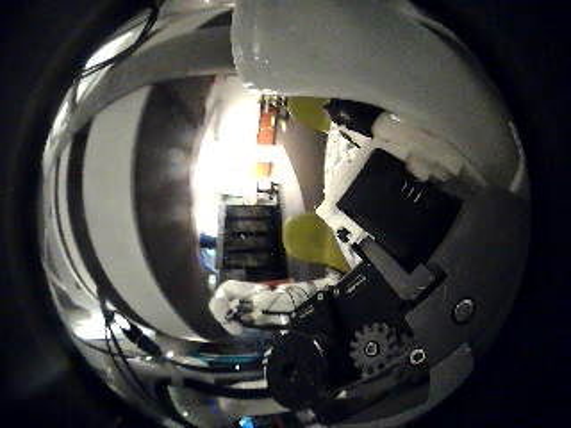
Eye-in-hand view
Tell me how far into the scene the point at [264, 216] sits, measured from the camera. (Unit: m) Tell me briefly.
Looks like 4.13 m.
Tell me how far into the scene the point at [186, 300] sits, measured from the camera. (Unit: m) Tell me briefly.
Looks like 2.02 m.
Tell me how far into the scene the point at [182, 161] sits, measured from the camera. (Unit: m) Tell me briefly.
Looks like 2.05 m.
Tell me how far into the scene the point at [307, 270] sits, measured from the camera. (Unit: m) Tell me briefly.
Looks like 2.53 m.
Tell me how far into the scene the point at [254, 246] sits, measured from the camera. (Unit: m) Tell me briefly.
Looks like 3.88 m.
